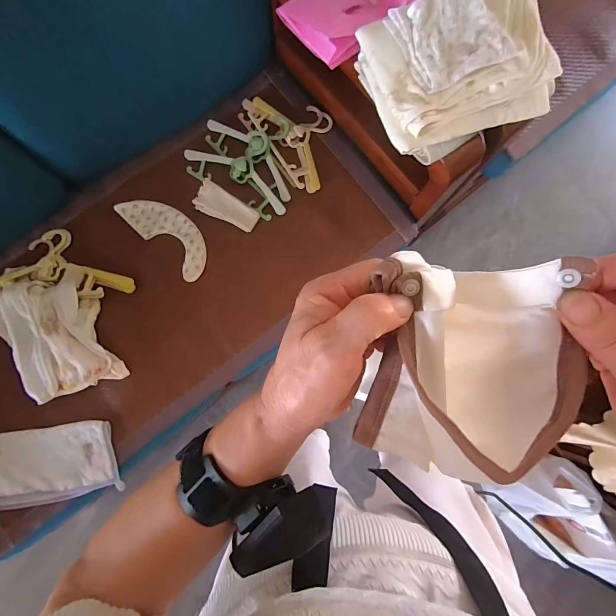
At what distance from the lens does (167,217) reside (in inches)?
26.50

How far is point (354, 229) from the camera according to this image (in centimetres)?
69.5

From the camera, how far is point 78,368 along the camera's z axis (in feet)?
1.901

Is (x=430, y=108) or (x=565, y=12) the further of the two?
(x=565, y=12)

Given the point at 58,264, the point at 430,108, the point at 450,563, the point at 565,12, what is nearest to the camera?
the point at 450,563

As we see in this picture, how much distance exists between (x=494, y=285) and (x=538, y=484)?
2.860ft

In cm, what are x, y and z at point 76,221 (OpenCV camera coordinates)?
(-46.0, -17.2, 66.0)

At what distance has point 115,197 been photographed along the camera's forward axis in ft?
2.234

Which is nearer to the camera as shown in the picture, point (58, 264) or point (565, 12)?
point (58, 264)

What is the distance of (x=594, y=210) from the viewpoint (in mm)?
1127

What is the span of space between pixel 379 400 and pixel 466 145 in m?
0.582

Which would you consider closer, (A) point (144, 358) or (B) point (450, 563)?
(B) point (450, 563)

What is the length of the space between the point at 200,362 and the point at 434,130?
586mm

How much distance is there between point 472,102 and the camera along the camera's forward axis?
1.681 feet

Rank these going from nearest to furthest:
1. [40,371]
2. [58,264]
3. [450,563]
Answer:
[450,563] < [40,371] < [58,264]

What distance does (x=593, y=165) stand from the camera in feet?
3.673

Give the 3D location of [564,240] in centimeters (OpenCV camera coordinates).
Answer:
(86.5, -22.7, 112.1)

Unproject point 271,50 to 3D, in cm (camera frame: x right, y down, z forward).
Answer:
(-7.9, -56.5, 72.9)

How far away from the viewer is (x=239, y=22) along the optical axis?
2.226ft

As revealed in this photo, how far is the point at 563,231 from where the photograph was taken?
3.680ft

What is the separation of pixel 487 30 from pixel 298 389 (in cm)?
61.2

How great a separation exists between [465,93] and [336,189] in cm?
28.6

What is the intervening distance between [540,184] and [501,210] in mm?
170
